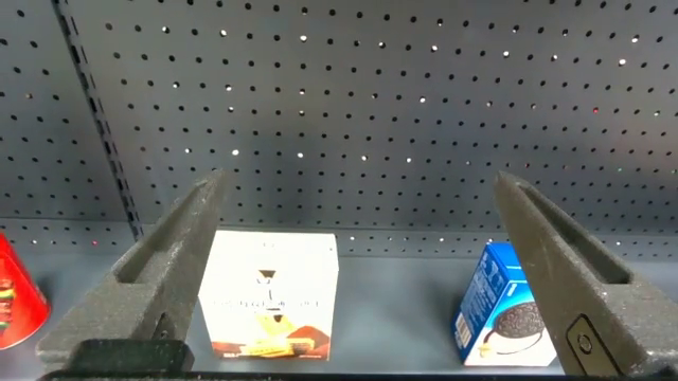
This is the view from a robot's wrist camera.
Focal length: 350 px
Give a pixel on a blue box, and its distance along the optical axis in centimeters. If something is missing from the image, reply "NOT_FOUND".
(x=503, y=302), 32.6 centimetres
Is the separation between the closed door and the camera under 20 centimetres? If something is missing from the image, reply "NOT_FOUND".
NOT_FOUND
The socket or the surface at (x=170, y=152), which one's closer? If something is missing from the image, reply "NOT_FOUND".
NOT_FOUND
